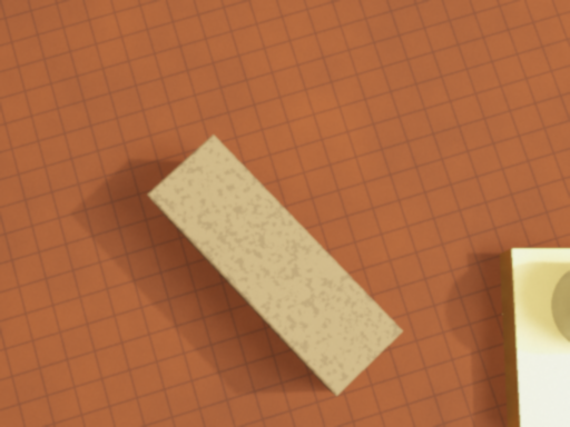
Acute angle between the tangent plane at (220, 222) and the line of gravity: 90°
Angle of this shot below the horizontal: 80°
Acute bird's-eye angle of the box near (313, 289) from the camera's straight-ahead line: 44°
